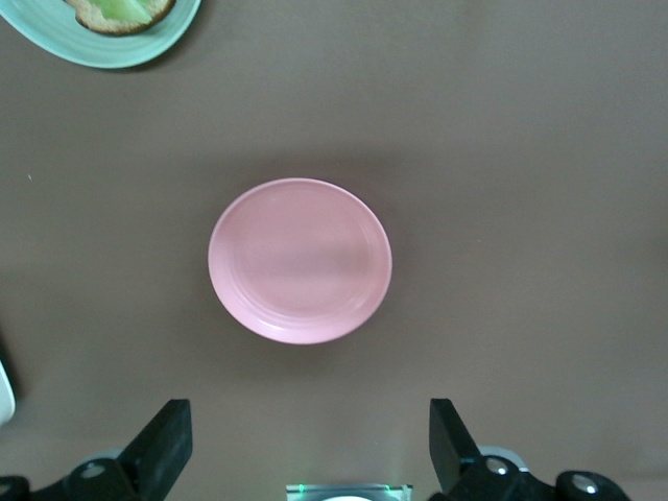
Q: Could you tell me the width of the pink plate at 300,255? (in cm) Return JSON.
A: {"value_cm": 19.8}
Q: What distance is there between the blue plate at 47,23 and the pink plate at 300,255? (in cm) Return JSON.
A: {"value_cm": 31.2}
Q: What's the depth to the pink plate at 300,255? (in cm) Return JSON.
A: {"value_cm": 46.0}
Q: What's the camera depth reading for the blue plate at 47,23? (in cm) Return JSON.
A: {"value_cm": 35.1}
